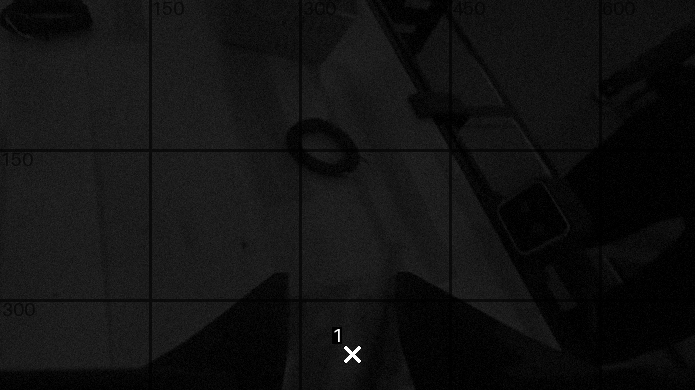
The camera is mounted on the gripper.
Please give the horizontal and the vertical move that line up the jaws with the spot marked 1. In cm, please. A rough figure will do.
0 centimeters to the right; 2 centimeters down.
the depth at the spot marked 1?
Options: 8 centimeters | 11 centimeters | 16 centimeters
11 centimeters
